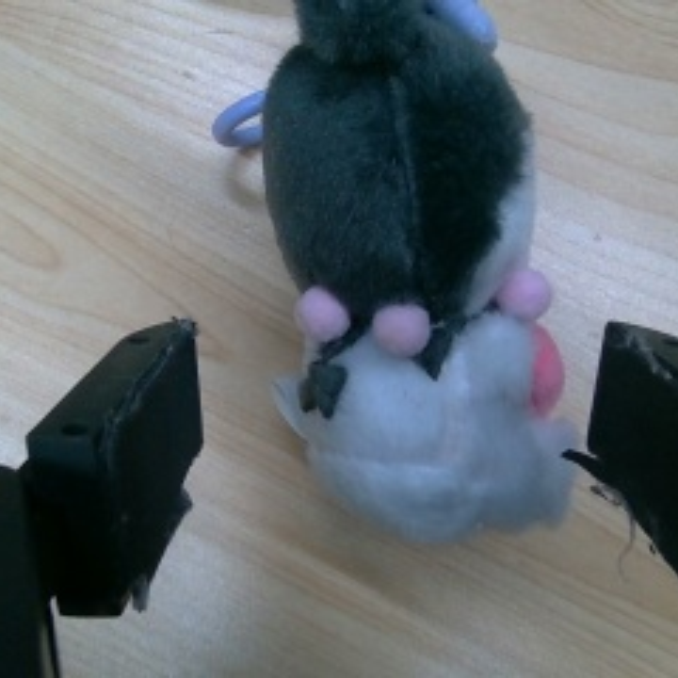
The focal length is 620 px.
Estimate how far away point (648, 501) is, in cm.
8.4
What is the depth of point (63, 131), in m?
0.16
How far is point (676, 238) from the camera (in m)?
0.17
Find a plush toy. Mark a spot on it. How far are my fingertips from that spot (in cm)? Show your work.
Where the fingertips would meet: at (395, 374), depth ≈ 11.2 cm
Plush toy: at (416, 405), depth ≈ 10.4 cm
Ahead = object depth - fingertip depth = 10.4 - 11.2 = -0.8 cm
Right of the fingertips ≈ 0.3 cm
Down from the fingertips ≈ 0.5 cm
Distance = √(ahead² + right² + down²) = √((-0.8)² + 0.3² + 0.5²) = 1.0 cm
